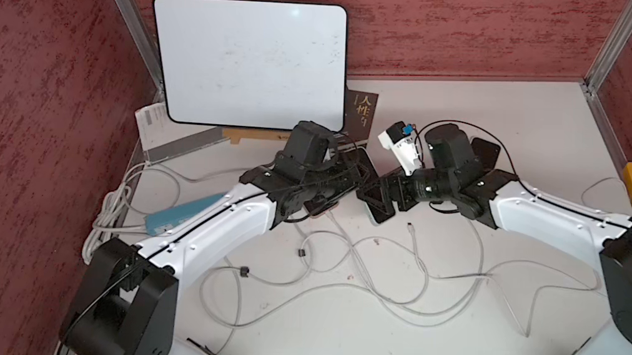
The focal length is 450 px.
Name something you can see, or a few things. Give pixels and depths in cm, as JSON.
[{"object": "dark book chinese title", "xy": [361, 105], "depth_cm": 116.0}, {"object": "white board black frame", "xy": [225, 62], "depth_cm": 100.7}, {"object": "wooden board stand", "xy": [235, 135], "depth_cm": 108.8}, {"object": "grey flat box", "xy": [163, 141], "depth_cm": 108.6}]
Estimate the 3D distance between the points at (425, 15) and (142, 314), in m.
0.894
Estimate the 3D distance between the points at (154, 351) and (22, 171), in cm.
49.2
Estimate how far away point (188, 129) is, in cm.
109.8
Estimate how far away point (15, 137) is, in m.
0.739
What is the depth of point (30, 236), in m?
0.777
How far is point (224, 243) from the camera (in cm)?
53.1
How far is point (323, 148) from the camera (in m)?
0.693
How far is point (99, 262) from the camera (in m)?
0.450
